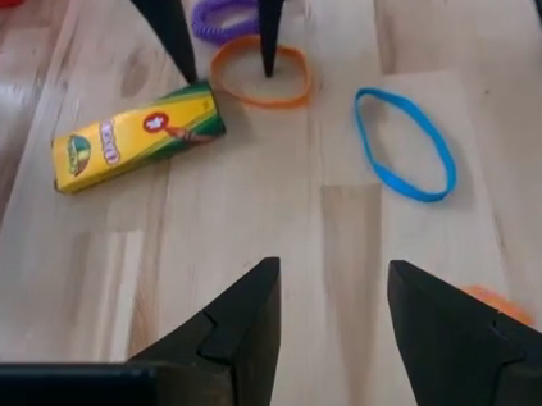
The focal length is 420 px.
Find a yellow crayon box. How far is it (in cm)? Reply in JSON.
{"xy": [145, 135], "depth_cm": 23.0}
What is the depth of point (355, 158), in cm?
22.1
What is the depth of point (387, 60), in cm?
24.5
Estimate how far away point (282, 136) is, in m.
0.233
